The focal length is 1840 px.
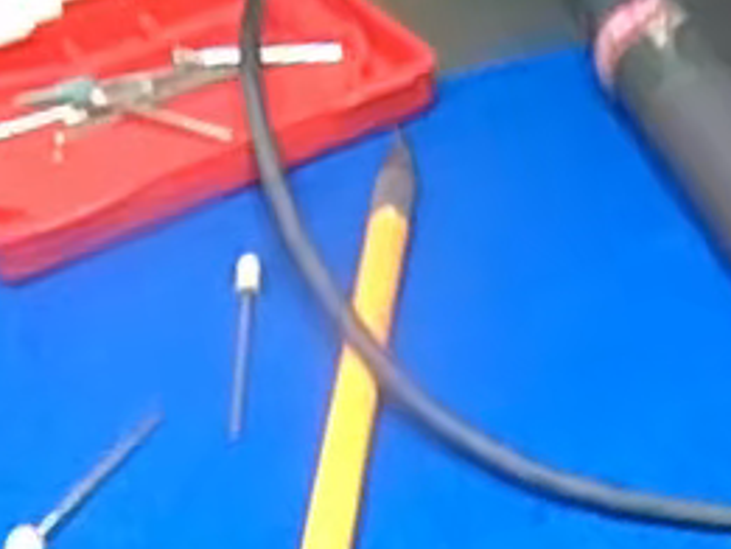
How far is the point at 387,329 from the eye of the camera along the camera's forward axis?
0.371 meters

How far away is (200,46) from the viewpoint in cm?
43.8

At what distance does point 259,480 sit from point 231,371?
0.028 meters

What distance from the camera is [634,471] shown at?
353 millimetres

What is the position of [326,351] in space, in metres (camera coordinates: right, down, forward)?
(-0.008, 0.015, 0.365)

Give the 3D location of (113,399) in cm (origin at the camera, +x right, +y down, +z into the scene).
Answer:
(-4.8, 2.4, 36.3)

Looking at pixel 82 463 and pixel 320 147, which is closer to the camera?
pixel 82 463

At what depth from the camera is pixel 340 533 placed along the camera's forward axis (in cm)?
33.4

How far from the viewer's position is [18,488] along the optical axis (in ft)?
1.142

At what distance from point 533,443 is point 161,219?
0.094m

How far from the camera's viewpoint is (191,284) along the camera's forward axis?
1.252 ft

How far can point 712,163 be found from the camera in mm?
386

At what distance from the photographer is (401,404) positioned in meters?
0.356

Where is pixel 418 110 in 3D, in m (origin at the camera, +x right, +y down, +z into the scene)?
(0.012, -0.037, 0.419)

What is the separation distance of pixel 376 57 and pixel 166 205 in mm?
69

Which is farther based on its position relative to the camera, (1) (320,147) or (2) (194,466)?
(1) (320,147)

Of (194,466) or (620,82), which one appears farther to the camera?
(620,82)

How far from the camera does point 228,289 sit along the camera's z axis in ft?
1.249

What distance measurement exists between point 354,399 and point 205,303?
0.042m

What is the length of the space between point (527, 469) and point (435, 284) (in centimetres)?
5.5
